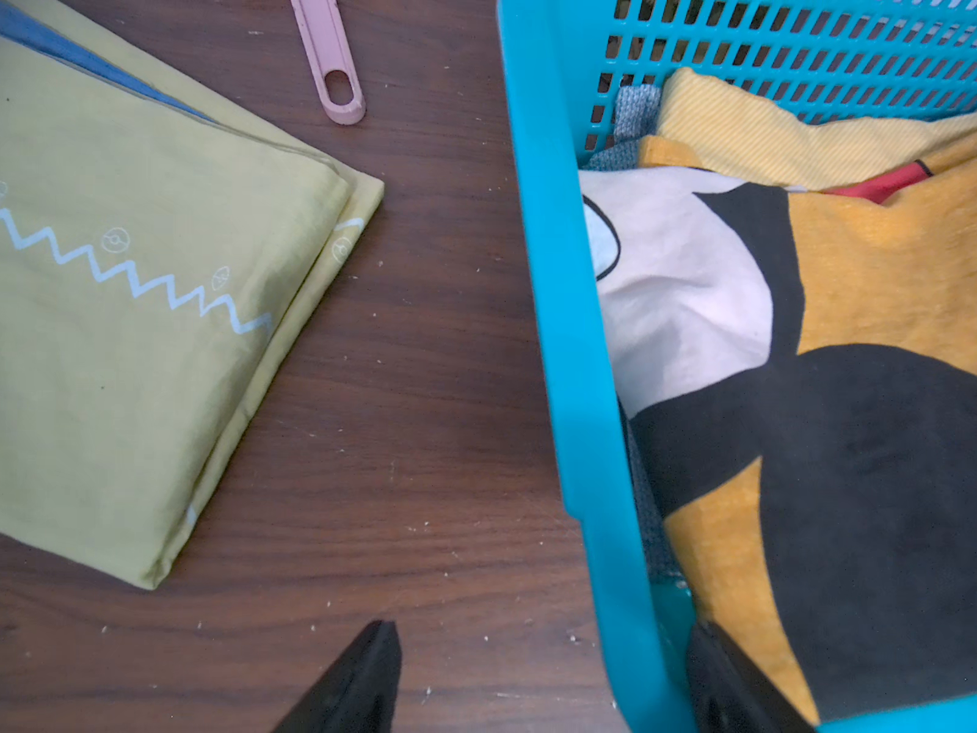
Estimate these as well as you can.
fingertips to the basket @ (925, 59) (millimeters): 292
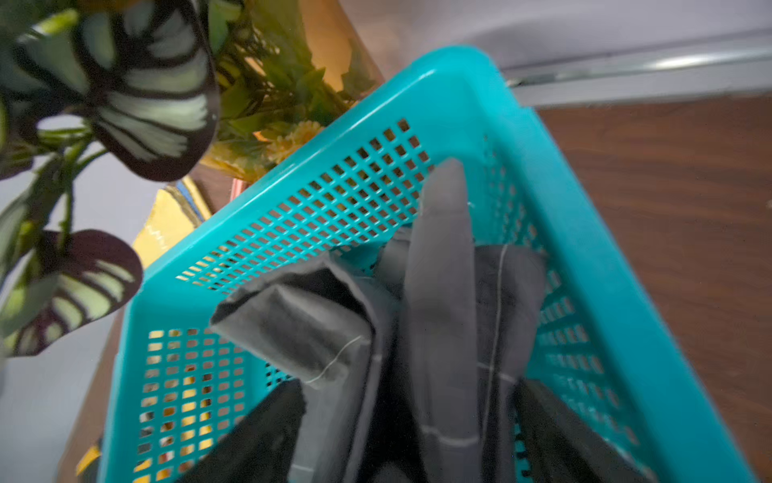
fingertips to the basket @ (339, 197) (millimeters): 130
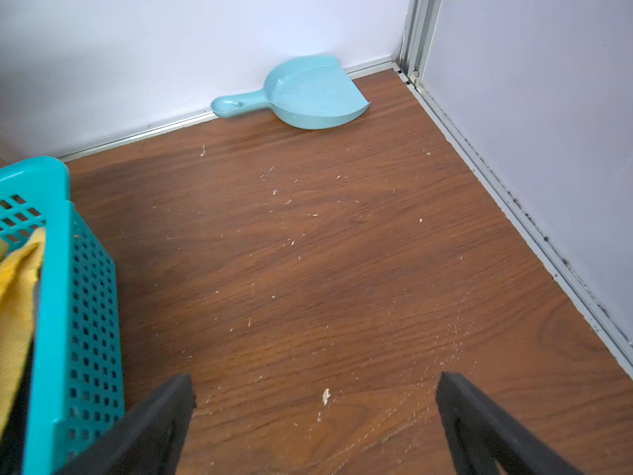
fingertips to the basket @ (13, 200) (millimeters): 282
